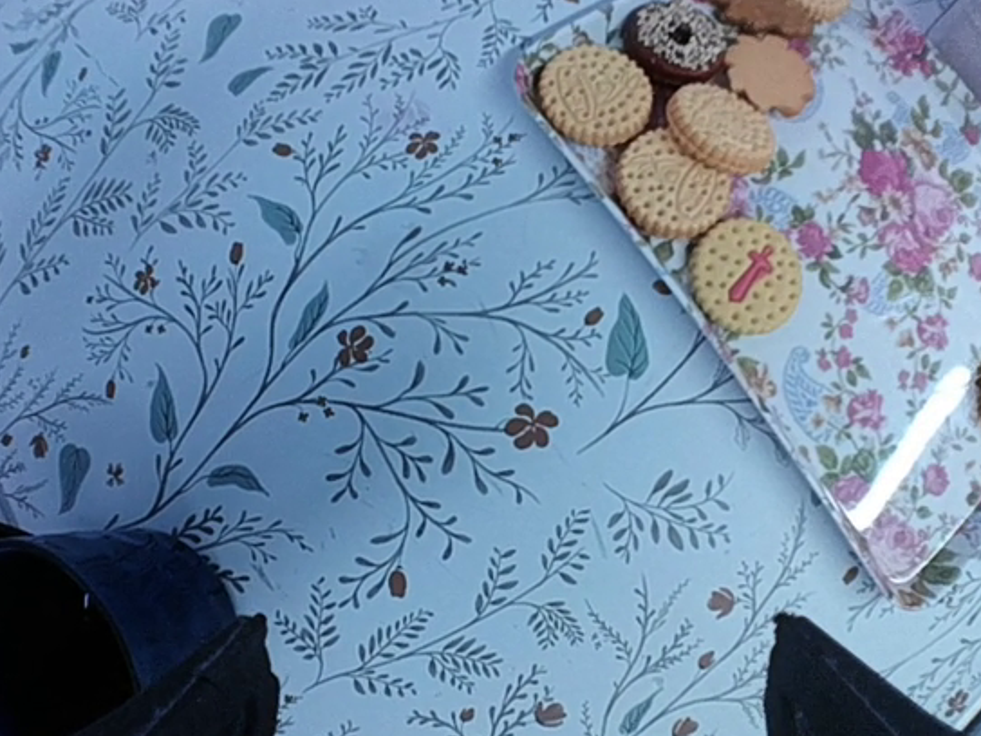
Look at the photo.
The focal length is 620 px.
<question>Which is closer to the manipulator's fingertips, the floral plate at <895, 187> or the dark blue cup?</question>
<answer>dark blue cup</answer>
<question>how far to strafe and how far to raise or lower to aim at the brown cookie at <770, 75>
Answer in inches. Positive means right and down.</question>
<answer>4.4, -3.7</answer>
